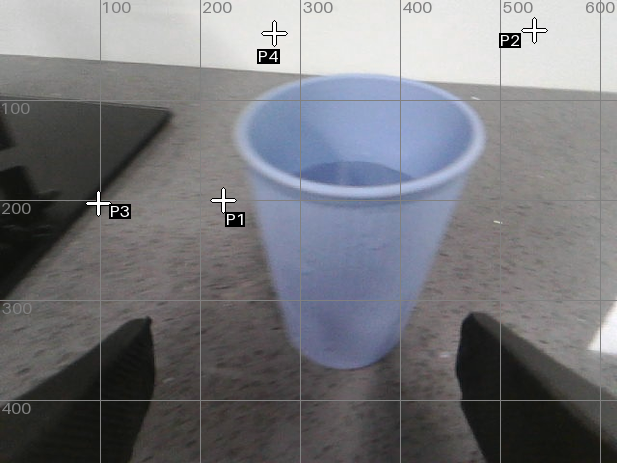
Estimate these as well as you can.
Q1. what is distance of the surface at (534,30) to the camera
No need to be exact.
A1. 39 centimeters

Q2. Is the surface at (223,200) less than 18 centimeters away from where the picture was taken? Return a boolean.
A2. false

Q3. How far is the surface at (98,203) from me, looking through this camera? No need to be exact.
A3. 30 centimeters

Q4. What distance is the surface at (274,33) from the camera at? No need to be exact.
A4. 44 centimeters

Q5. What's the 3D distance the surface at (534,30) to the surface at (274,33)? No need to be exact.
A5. 22 centimeters

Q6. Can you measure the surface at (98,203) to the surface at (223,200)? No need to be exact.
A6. 8 centimeters

